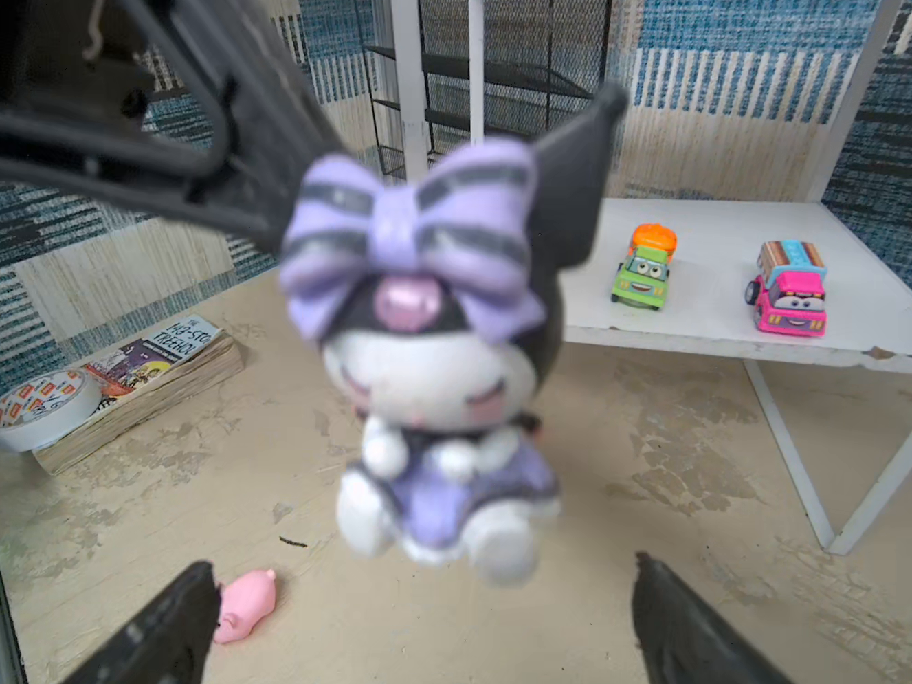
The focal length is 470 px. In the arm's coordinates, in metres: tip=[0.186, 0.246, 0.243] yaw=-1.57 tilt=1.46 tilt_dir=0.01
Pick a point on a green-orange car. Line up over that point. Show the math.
Green-orange car: at (642, 276)
Where the gripper would land: below the picture
Offset right in the picture ~ 0.127 m
Offset up in the picture ~ 0.192 m
Picture right, in the arm's axes = (cos(yaw), sin(yaw)) = (cos(-1.57), sin(-1.57)) = (0.001, -1.000)
Picture up, in the arm's axes = (-sin(yaw), cos(yaw)) = (1.000, 0.001)
Move = offset right * picture right + offset up * picture up = 0.127 * (0.001, -1.000) + 0.192 * (1.000, 0.001) = (0.192, -0.127) m
Goal = tip + move = (0.186, 0.246) + (0.192, -0.127) = (0.378, 0.119) m
Distance to move = sqrt(0.192**2 + (-0.127)**2) = 0.230 m
Lined up to begin with (within 0.02 m)? 0.230 >= 0.02, so no
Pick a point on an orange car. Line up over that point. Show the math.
Orange car: at (651, 236)
Where the gripper would land: below the picture
Offset right in the picture ~ 0.138 m
Offset up in the picture ~ 0.212 m
Picture right, in the arm's axes = (cos(yaw), sin(yaw)) = (cos(-1.57), sin(-1.57)) = (0.001, -1.000)
Picture up, in the arm's axes = (-sin(yaw), cos(yaw)) = (1.000, 0.001)
Move = offset right * picture right + offset up * picture up = 0.138 * (0.001, -1.000) + 0.212 * (1.000, 0.001) = (0.212, -0.138) m
Goal = tip + move = (0.186, 0.246) + (0.212, -0.138) = (0.398, 0.108) m
Distance to move = sqrt(0.212**2 + (-0.138)**2) = 0.253 m
Lined up to begin with (within 0.02 m)? 0.253 >= 0.02, so no
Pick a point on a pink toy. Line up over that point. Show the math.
Pink toy: at (252, 594)
Where the gripper would land: below the picture
Offset right in the picture ~ -0.129 m
Offset up in the picture ~ 0.119 m
Picture right, in the arm's axes = (cos(yaw), sin(yaw)) = (cos(-1.57), sin(-1.57)) = (0.001, -1.000)
Picture up, in the arm's axes = (-sin(yaw), cos(yaw)) = (1.000, 0.001)
Move = offset right * picture right + offset up * picture up = -0.129 * (0.001, -1.000) + 0.119 * (1.000, 0.001) = (0.119, 0.129) m
Goal = tip + move = (0.186, 0.246) + (0.119, 0.129) = (0.305, 0.375) m
Distance to move = sqrt(0.119**2 + 0.129**2) = 0.176 m
Lined up to begin with (within 0.02 m)? 0.176 >= 0.02, so no
